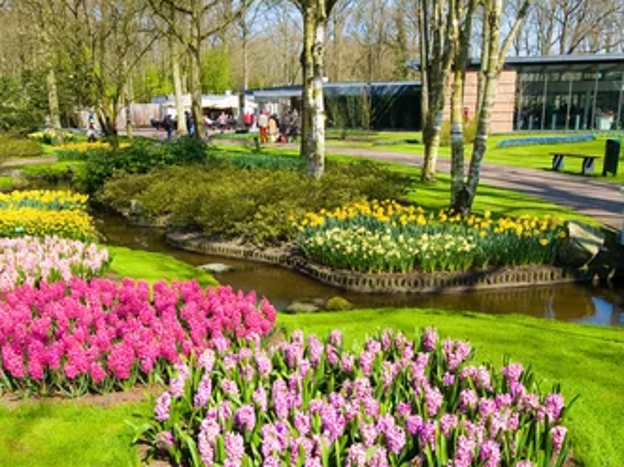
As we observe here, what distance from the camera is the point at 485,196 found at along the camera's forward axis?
17.5 meters

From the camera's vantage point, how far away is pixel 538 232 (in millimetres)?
11588

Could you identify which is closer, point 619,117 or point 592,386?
point 592,386

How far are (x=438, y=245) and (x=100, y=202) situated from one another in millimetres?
13340

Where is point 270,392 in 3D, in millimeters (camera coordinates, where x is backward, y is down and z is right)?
(-4839, 1217, -315)

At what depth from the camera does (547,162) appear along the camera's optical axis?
91.9 ft

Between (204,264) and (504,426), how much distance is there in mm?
9930

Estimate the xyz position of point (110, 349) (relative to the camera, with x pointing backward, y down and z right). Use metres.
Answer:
(-5.55, 1.01, -1.74)

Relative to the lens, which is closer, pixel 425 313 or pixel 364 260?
pixel 425 313

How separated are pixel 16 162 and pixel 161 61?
4847 centimetres

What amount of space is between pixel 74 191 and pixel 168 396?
65.1 feet

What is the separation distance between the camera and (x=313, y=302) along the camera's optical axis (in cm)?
1034

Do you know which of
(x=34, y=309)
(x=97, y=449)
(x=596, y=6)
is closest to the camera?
(x=97, y=449)

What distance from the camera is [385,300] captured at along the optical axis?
10578 millimetres

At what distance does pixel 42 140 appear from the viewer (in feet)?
124

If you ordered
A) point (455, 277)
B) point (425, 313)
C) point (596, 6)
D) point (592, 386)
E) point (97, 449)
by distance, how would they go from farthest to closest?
point (596, 6), point (455, 277), point (425, 313), point (592, 386), point (97, 449)

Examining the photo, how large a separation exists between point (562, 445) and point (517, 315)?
4.51 meters

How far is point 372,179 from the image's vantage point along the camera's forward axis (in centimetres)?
1601

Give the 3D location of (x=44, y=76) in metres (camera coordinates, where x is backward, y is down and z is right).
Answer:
(-44.04, -10.40, -17.81)

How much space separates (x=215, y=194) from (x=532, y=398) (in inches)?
456

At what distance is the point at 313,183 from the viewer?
1545 cm

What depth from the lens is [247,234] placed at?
14.2 m

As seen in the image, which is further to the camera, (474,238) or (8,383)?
(474,238)
